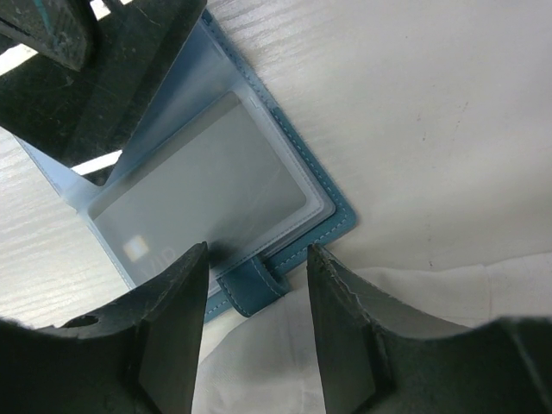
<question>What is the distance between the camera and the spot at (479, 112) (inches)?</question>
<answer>roughly 5.7 inches</answer>
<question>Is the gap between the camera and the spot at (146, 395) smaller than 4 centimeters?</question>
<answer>no</answer>
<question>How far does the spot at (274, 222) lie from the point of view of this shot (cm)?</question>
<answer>roughly 14.8 centimeters</answer>
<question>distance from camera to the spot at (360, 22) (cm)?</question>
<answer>roughly 14.4 centimeters</answer>
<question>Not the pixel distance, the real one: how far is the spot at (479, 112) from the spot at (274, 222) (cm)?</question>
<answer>roughly 8.9 centimeters</answer>
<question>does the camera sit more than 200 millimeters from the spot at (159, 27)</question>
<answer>no</answer>
